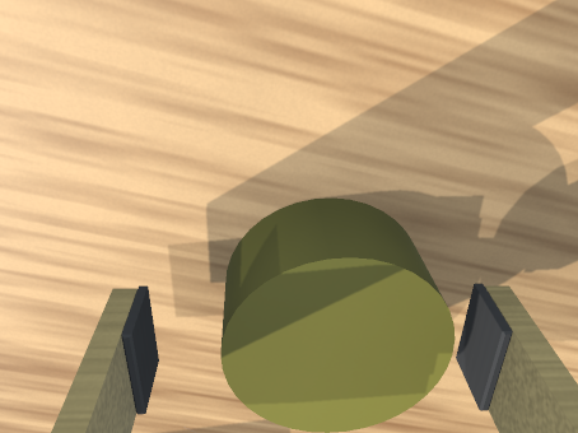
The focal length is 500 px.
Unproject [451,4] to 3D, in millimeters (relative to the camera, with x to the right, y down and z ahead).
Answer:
(32, -42, 99)

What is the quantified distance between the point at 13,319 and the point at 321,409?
84 mm

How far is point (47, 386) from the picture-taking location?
14.3cm

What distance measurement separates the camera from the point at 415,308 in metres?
0.104

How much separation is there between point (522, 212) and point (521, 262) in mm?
16

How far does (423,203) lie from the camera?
0.398ft

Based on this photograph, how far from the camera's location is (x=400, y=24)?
100 millimetres

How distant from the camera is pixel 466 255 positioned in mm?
130

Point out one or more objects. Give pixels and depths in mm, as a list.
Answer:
- cap [331, 319]: 104 mm

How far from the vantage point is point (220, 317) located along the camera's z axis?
0.134m

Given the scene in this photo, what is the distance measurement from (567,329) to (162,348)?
0.378 ft

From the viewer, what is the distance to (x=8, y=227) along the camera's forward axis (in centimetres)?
11.6

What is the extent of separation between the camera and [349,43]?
0.333 feet

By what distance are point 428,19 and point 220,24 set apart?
0.137ft

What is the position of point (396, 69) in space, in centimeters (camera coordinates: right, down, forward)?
(2.3, -3.1, 10.5)
